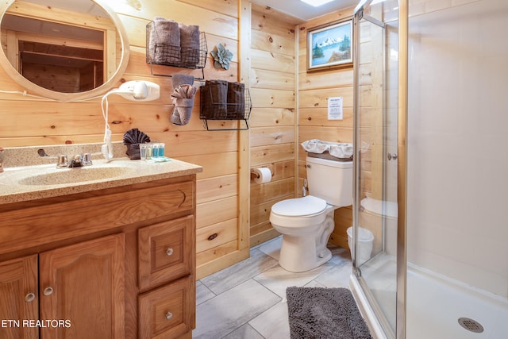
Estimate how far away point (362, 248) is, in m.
1.844
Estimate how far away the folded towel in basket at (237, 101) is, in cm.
200.6
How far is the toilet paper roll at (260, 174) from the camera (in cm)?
236.7
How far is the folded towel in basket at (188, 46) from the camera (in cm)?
168.4
